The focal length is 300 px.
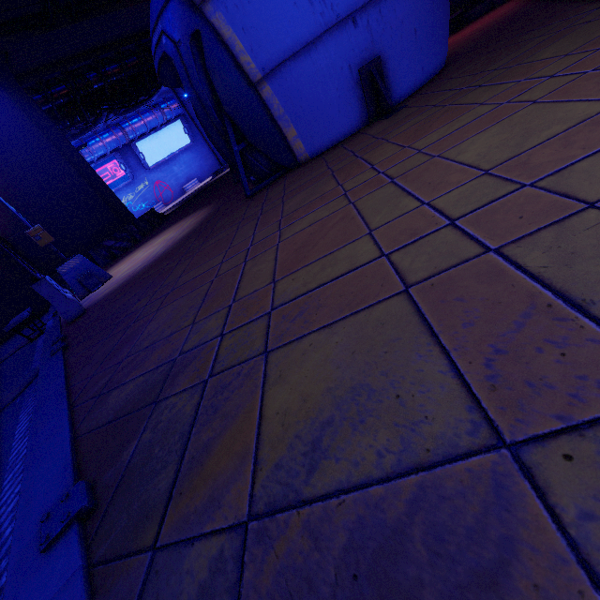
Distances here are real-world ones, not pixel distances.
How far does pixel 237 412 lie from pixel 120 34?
2547cm

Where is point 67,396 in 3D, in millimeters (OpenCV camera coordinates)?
(-2298, 952, 2971)

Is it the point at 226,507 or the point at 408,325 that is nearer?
the point at 226,507

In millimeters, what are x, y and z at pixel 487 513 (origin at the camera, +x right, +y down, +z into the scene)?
(474, 541, 761)

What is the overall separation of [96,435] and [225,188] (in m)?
11.9

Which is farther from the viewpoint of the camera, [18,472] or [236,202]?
[236,202]

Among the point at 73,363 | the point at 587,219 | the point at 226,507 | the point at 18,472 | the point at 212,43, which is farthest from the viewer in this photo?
the point at 212,43

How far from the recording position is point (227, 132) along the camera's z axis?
21.3 ft

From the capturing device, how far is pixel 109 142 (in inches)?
1196

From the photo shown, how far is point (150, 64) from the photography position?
20.7 metres

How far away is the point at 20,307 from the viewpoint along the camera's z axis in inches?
476

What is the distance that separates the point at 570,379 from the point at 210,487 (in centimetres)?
136

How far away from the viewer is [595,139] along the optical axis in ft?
5.75

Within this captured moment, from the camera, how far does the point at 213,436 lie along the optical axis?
149 centimetres

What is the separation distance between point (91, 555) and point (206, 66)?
24.1 feet

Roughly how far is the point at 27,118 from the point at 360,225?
62.9ft

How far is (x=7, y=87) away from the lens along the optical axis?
544 inches

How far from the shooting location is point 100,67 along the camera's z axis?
18.2 m

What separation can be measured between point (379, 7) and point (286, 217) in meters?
4.58

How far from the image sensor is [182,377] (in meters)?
2.11

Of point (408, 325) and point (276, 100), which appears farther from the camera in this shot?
point (276, 100)

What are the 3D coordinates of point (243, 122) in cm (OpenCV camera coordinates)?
(-119, -374, 631)

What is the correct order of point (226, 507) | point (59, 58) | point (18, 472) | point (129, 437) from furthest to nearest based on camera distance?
point (59, 58), point (18, 472), point (129, 437), point (226, 507)
